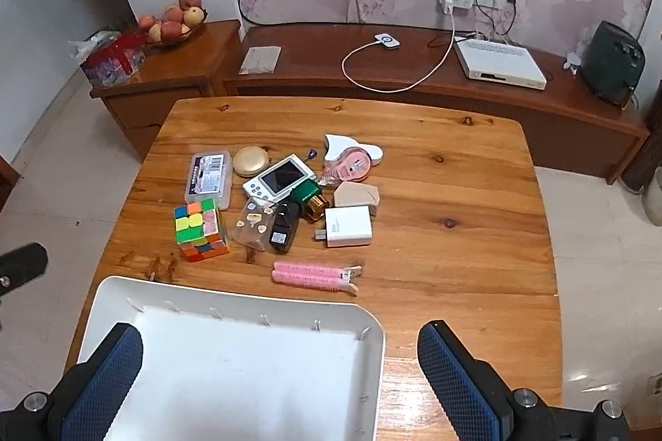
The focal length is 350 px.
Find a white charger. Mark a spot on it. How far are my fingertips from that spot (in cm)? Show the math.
Where the fingertips would meet: at (284, 322), depth ≈ 12.9 cm
White charger: at (347, 223), depth ≈ 42.4 cm
Ahead = object depth - fingertip depth = 42.4 - 12.9 = 29.5 cm
Right of the fingertips ≈ 7.9 cm
Down from the fingertips ≈ -4.0 cm
Straight-line distance = sqrt(ahead^2 + right^2 + down^2) = sqrt(29.5^2 + 7.9^2 + (-4.0)^2) = 30.8 cm
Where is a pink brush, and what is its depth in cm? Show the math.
Position in the image: (287, 272)
Edges: (273, 268), (350, 279)
Apparent size = sqrt((350 - 273)^2 + (279 - 268)^2) = 78 px
Real size ≈ 9.1 cm
Distance from the camera = focal length * real size / apparent size = 350 * 9.1 / 78 = 40.8 cm
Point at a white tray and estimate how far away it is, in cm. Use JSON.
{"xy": [242, 431], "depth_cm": 34.0}
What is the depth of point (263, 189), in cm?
47.0
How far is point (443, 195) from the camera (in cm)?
45.6
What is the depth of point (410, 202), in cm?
45.8
